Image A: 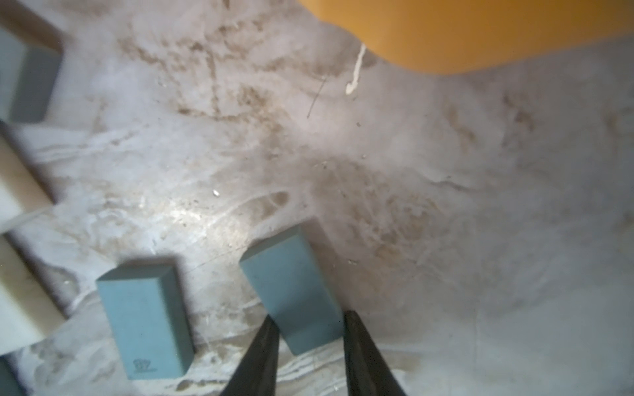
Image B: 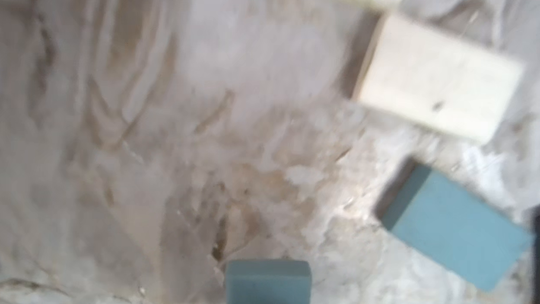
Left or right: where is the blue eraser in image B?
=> Right
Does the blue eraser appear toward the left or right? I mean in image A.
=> Left
